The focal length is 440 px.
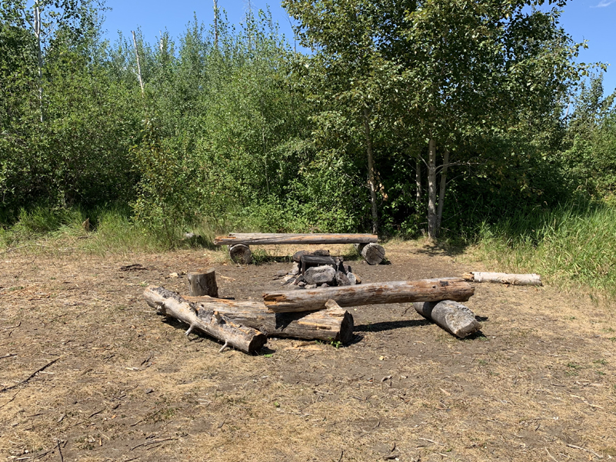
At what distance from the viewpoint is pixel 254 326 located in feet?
17.2

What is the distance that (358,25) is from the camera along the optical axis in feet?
31.3

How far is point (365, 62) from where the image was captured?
9957mm

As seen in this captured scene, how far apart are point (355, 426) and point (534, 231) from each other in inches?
316

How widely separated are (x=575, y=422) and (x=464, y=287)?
2.25 meters

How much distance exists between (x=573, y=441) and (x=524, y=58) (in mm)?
8622

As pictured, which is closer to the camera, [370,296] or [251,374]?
[251,374]

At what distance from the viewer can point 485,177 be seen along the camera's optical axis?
1016 centimetres

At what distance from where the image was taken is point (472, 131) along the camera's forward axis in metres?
10.2

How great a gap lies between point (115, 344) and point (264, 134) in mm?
9640

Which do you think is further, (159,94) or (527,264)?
(159,94)

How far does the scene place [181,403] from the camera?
3.80 meters

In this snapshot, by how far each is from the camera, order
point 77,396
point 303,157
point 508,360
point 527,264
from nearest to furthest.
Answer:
point 77,396 < point 508,360 < point 527,264 < point 303,157

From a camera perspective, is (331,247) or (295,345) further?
(331,247)

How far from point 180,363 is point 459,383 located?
278cm

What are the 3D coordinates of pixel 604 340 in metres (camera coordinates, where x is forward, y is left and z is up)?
(5.25, -3.59, -1.33)

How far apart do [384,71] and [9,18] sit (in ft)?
37.3

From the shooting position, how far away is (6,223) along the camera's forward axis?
487 inches

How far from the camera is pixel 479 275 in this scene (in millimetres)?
7903

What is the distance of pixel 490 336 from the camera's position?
5.36 meters

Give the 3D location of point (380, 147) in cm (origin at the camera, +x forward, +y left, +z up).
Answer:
(1143, -190, 220)

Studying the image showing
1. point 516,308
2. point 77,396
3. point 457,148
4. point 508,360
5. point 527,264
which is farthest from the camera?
point 457,148

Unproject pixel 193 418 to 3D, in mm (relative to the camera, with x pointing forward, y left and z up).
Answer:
(3578, 914, -1500)
